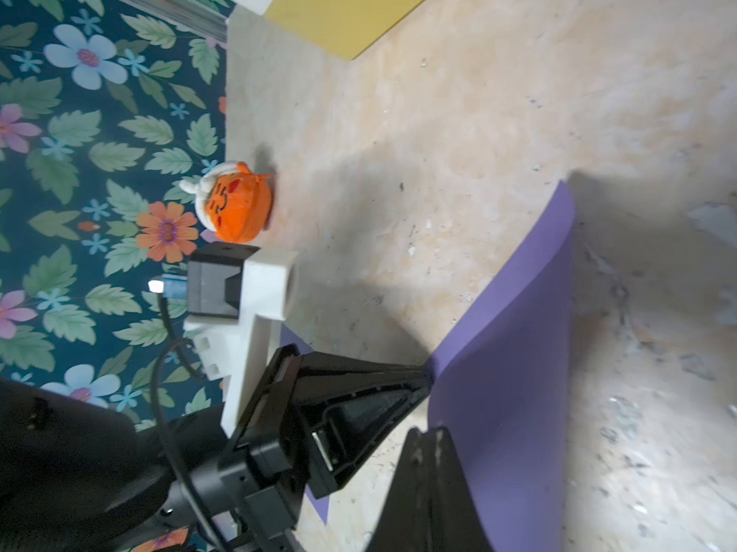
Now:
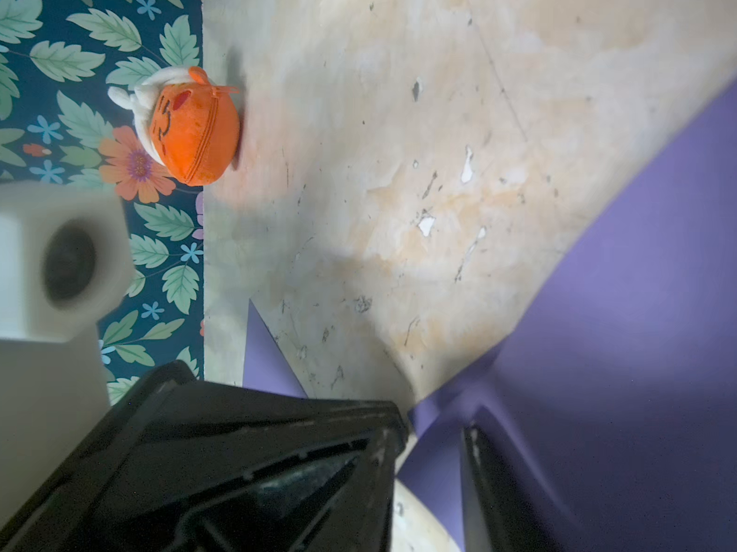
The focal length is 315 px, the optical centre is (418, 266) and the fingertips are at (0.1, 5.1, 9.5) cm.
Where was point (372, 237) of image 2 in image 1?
[381, 261]
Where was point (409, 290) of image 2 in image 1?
[404, 284]
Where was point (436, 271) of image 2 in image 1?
[418, 271]
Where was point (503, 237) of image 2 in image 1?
[446, 250]
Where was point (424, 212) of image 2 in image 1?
[410, 244]
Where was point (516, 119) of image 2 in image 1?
[446, 201]
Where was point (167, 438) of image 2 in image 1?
[312, 375]
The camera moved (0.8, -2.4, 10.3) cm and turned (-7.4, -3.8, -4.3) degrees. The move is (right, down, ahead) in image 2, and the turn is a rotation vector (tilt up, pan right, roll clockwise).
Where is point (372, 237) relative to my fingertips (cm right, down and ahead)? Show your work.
Match in image 1: (381, 261)
Lens distortion: small
Corrected for the turn = (381, 261) rotated by (7.4, 3.8, 4.3) degrees = (404, 218)
Parallax in x = 404 - 372 = 32 px
Pixels from centre = 404 - 418 = -14 px
Depth = (focal length * move right - pixels from centre * move ahead) / parallax = (315 * 0.8 - (-14) * 10.3) / 32 = (252 - (-144.2)) / 32 = 396.2 / 32 = 12.4 cm
Right of the camera = (x - centre x) * depth / focal length = (372 - 418) * 12.4 / 315 = -1.8 cm
Down from the camera = (y - centre y) * depth / focal length = (237 - 266) * 12.4 / 315 = -1.1 cm
Offset = (right, down, depth) - fingertips = (-1.8, -1.1, 12.4) - (0.1, 5.1, 9.5) = (-1.9, -6.2, 2.9) cm
If I closed now, would that point be between the fingertips? no
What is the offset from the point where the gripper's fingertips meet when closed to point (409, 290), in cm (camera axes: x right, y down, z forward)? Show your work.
Match in image 1: (404, 284)
Lens distortion: small
Corrected for the turn = (404, 284) rotated by (7.4, 3.8, 4.3) degrees = (425, 243)
Parallax in y = 243 - 290 = -47 px
Pixels from centre = 243 - 266 = -23 px
Depth = (focal length * move down - pixels from centre * move ahead) / parallax = (315 * (-2.4) - (-23) * 10.3) / (-47) = (-756 - (-236.9)) / (-47) = -519.1 / (-47) = 11.0 cm
Right of the camera = (x - centre x) * depth / focal length = (409 - 418) * 11.0 / 315 = -0.3 cm
Down from the camera = (y - centre y) * depth / focal length = (290 - 266) * 11.0 / 315 = 0.8 cm
Offset = (right, down, depth) - fingertips = (-0.3, 0.8, 11.0) - (0.1, 5.1, 9.5) = (-0.4, -4.3, 1.5) cm
If I closed now, would that point be between the fingertips? no
